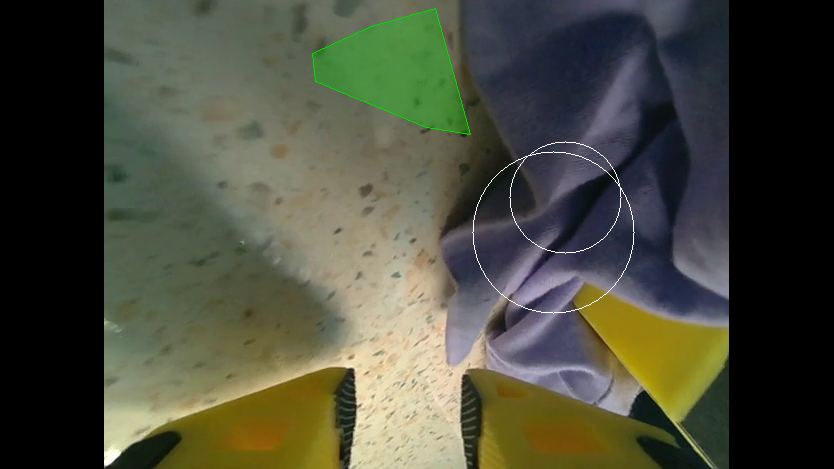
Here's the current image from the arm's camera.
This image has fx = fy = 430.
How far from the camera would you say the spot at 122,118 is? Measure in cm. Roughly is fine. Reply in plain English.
Close to 4 cm.

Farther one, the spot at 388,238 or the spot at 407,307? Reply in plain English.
Probably the spot at 407,307.

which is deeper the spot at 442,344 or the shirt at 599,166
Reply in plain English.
The spot at 442,344 is further.

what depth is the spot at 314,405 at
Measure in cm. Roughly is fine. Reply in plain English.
7 cm.

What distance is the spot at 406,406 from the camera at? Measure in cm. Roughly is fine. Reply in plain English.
15 cm from the camera.

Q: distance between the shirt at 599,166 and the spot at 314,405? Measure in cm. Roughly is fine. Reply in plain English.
~7 cm

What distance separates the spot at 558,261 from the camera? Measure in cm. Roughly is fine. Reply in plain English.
Maybe 11 cm.

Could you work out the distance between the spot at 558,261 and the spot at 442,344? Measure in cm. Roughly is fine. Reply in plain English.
They're about 4 cm apart.

